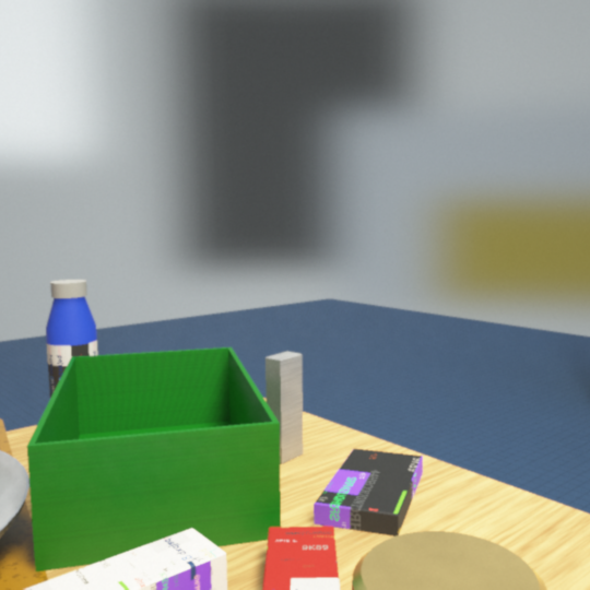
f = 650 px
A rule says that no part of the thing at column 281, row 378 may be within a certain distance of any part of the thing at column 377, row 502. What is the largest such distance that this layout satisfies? 5 centimeters
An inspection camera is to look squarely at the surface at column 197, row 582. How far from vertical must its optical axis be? 90°
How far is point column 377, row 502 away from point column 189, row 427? 23 centimeters
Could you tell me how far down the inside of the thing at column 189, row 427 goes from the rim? 7 centimeters
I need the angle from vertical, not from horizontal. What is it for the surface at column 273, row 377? 0°
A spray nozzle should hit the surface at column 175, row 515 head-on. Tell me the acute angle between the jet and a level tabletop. 0°
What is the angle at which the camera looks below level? 8°
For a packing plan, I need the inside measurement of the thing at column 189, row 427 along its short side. 13 centimeters
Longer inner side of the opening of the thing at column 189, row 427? 21 centimeters
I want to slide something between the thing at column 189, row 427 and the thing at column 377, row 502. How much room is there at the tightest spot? 2 centimeters
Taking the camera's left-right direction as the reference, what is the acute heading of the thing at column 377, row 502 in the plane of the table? 70°
